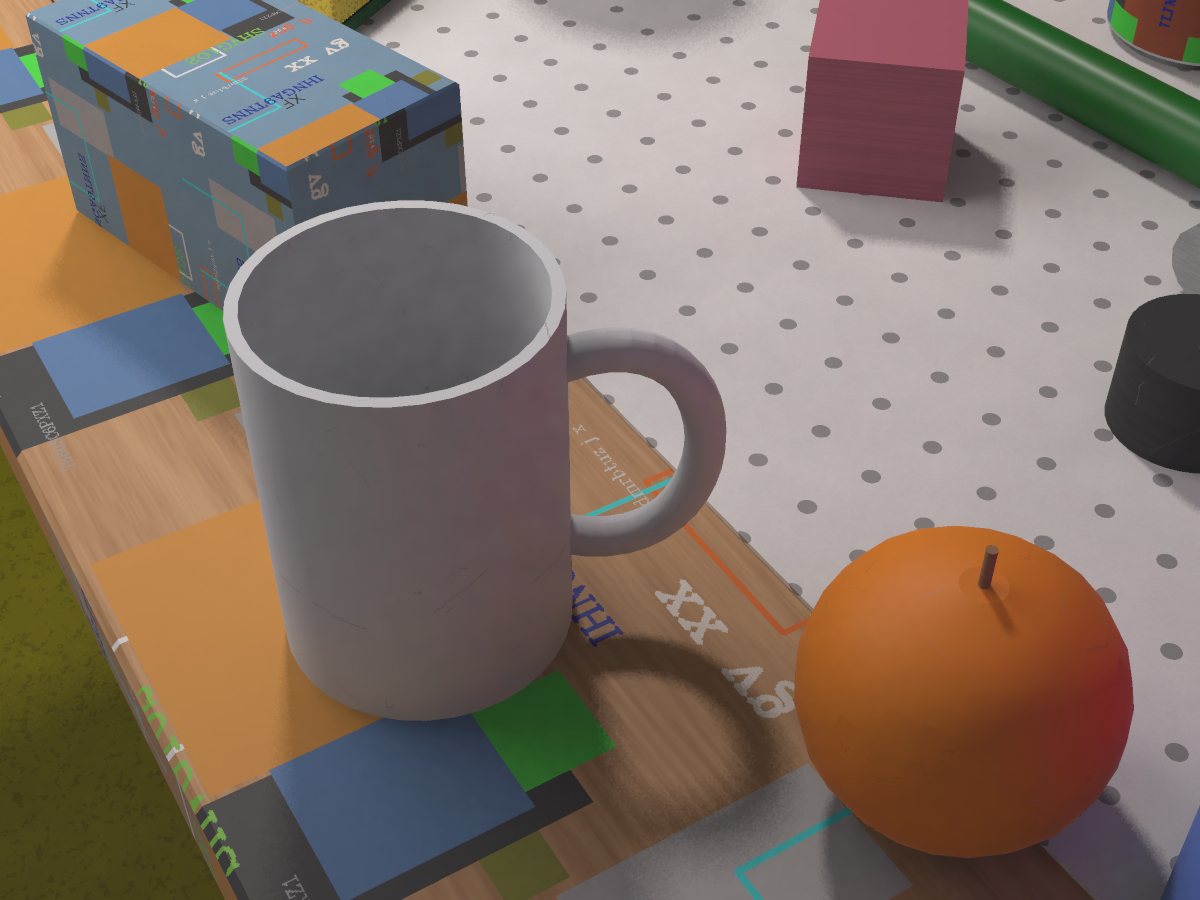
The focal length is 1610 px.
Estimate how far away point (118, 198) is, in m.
0.51
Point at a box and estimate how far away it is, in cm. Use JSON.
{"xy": [236, 124], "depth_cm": 44.4}
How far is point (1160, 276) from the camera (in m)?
0.51
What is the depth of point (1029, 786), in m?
0.32
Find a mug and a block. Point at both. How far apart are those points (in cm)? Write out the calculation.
Mug: at (441, 482), depth ≈ 33.3 cm
Block: at (883, 97), depth ≈ 52.0 cm
Gap in the image plane ≈ 17.3 cm
Depth gap = 52.0 - 33.3 = 18.7 cm
Straight-line distance = sqrt(gap in the image plane^2 + depth gap^2) = sqrt(17.3^2 + 18.7^2) = 25.5 cm
